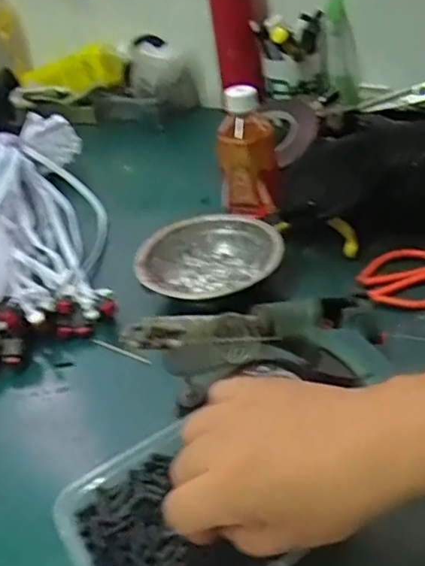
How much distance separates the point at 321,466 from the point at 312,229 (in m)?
0.33

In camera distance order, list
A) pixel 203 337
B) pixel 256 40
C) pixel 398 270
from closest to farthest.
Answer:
pixel 203 337 < pixel 398 270 < pixel 256 40

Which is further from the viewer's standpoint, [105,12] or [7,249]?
[105,12]

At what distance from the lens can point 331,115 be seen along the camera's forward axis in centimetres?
70.5

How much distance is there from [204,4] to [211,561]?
26.67 inches

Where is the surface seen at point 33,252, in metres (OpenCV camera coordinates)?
(-0.176, -0.030, 0.599)

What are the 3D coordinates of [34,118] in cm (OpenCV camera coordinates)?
(-23.0, -21.3, 77.5)

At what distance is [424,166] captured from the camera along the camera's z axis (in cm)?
55.5

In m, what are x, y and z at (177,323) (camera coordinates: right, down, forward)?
(-0.022, 0.026, 0.385)

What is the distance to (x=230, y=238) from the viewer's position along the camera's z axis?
57.0cm

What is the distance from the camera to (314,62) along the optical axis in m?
0.73

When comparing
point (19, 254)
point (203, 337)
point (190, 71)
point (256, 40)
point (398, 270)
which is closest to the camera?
point (203, 337)

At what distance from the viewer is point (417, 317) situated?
0.48m

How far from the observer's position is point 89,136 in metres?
0.90

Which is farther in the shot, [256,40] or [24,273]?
[256,40]

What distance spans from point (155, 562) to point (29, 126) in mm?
612

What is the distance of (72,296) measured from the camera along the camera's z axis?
1.771 feet

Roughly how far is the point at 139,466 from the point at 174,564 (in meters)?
0.07

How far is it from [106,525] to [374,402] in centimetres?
16.4

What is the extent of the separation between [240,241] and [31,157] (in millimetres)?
288

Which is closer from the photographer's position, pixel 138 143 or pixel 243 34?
pixel 243 34

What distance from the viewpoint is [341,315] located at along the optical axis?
42.5cm

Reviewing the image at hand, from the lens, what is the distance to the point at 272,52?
2.414 feet
